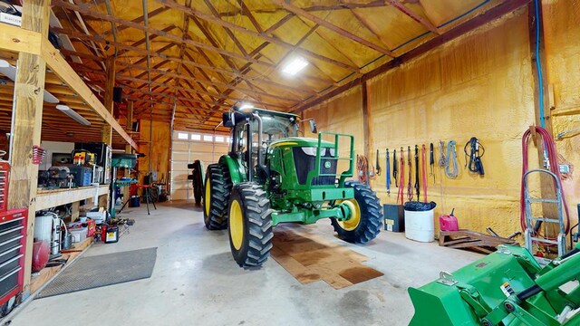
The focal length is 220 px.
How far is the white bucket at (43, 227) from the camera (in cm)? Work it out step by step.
Edges: (50, 214), (48, 244)
True size ≈ 31.1 cm
Size in the image = √((50 − 48)² + (244 − 214)²) = 30 px
Depth = focal length × true size / size in the image = 220 × 31.1 / 30 = 228.1 cm
